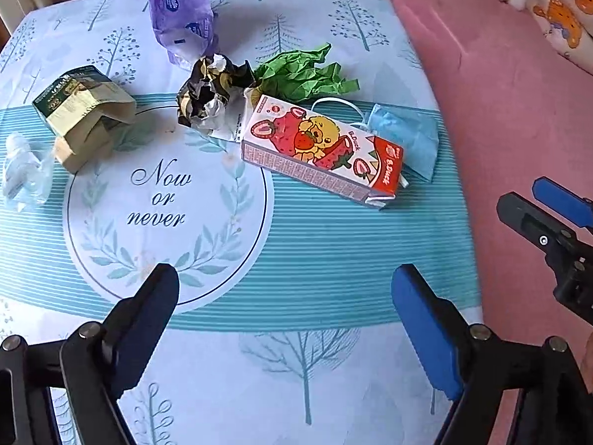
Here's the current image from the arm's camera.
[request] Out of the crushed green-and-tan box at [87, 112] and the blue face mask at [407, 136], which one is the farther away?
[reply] The blue face mask, by depth.
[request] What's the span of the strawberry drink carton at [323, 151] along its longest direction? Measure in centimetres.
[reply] close to 13.4 cm
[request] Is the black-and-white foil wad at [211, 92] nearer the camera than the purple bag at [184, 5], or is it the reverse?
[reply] The nearer one is the black-and-white foil wad.
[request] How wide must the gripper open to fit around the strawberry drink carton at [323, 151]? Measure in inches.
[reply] Maybe 2.4 in.
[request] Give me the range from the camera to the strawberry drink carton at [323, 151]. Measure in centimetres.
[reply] The depth is 24.5 cm.
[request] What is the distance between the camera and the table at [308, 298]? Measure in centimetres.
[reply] The depth is 23.7 cm.
